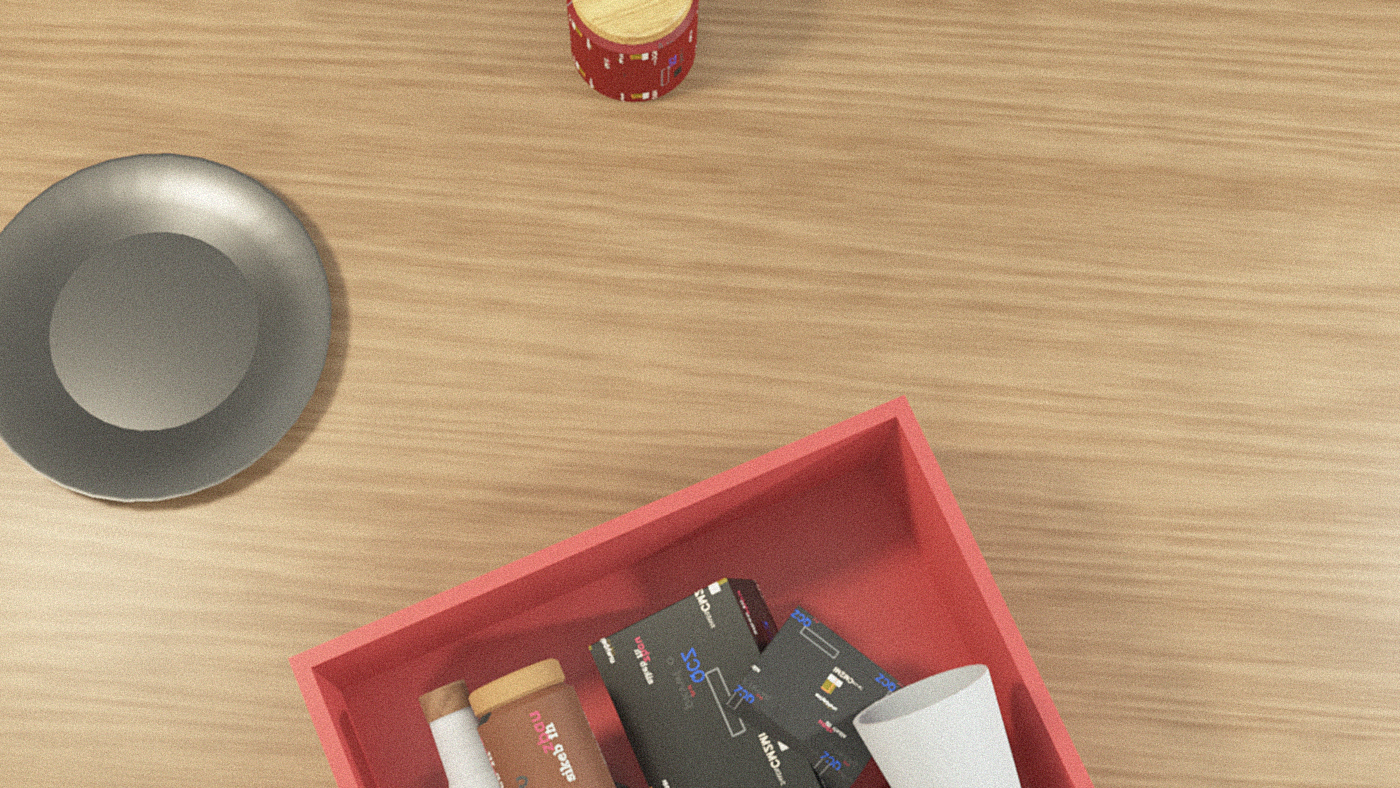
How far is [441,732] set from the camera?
1.222 m

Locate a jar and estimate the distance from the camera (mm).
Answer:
(538, 731), 1167 mm

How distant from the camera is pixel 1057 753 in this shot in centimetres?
118.3

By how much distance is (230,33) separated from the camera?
55.80 inches

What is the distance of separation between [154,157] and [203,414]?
0.181 meters

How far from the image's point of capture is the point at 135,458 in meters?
1.326

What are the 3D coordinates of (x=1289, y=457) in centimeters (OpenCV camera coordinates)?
(39.4, 4.2, 135.3)

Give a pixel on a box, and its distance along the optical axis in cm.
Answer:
[813, 696], 120.4 cm

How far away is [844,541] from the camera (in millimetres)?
1329

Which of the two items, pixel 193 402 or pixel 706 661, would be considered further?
pixel 193 402

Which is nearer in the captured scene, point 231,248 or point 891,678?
point 891,678

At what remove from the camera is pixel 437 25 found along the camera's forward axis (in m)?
1.422

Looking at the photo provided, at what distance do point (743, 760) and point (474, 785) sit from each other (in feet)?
0.530

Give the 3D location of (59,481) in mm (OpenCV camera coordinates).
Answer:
(-415, 57, 1312)

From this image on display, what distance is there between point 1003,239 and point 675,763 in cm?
43.1

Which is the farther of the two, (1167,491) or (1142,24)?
(1142,24)

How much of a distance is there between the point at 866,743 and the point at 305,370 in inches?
17.72

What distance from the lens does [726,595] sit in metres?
1.225

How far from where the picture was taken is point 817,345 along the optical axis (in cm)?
136.7
